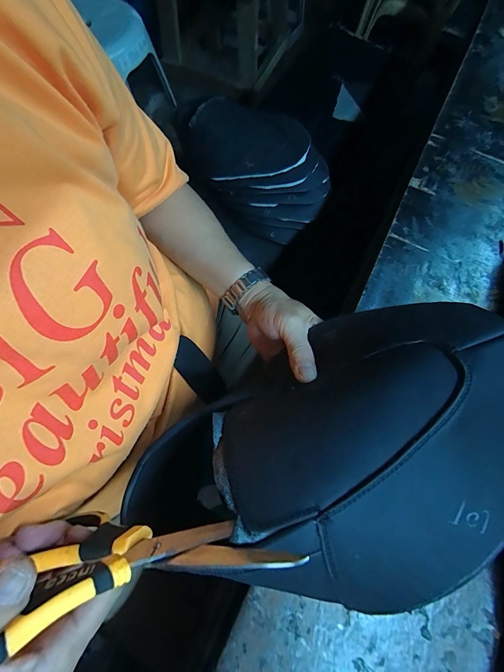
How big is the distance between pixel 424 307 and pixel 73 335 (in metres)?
0.242

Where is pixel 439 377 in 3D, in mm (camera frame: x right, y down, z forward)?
(116, 23, 189)

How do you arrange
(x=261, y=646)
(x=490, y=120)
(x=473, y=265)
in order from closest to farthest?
(x=261, y=646), (x=473, y=265), (x=490, y=120)

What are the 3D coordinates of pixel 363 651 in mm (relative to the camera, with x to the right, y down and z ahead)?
(81, 223, 248)

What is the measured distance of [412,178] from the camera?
0.359m

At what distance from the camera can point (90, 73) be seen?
0.508ft

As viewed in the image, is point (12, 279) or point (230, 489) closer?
point (12, 279)

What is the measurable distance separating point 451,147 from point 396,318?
308mm

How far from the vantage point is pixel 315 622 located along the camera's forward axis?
0.824 feet

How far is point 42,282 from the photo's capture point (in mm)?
156

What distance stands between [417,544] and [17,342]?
22.4cm

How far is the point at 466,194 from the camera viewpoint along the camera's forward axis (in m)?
0.354

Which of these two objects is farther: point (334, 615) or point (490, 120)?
point (490, 120)

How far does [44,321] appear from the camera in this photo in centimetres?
15.9

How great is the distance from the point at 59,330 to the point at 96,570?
0.126 meters

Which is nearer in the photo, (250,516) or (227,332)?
(250,516)

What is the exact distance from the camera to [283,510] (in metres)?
0.181

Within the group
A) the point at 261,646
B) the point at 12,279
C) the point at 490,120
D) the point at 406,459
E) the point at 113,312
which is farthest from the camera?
the point at 490,120

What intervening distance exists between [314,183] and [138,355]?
42.0 cm

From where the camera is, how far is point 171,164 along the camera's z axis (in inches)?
11.94

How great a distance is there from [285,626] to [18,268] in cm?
29.8

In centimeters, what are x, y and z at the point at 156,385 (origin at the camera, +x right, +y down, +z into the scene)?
(-7.9, 3.8, 26.2)

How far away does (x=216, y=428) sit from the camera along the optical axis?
227 millimetres
